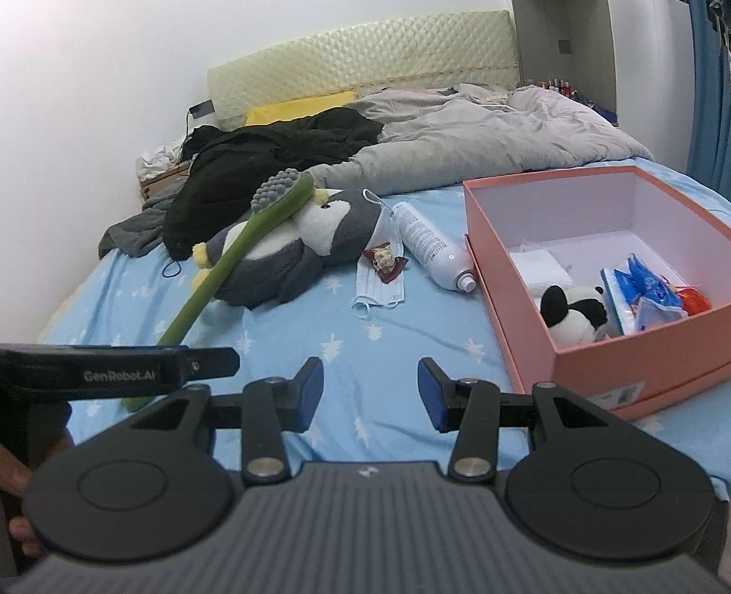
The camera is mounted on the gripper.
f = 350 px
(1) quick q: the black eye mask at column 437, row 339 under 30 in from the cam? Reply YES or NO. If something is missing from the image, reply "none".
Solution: none
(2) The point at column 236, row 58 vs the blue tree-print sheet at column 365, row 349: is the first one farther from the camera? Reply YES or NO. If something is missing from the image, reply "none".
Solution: YES.
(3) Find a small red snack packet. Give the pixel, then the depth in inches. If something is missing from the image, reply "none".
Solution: column 386, row 263, 20.0 in
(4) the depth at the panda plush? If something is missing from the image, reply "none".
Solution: 11.2 in.
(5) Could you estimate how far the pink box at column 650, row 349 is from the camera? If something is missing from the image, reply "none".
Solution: 7.3 in.
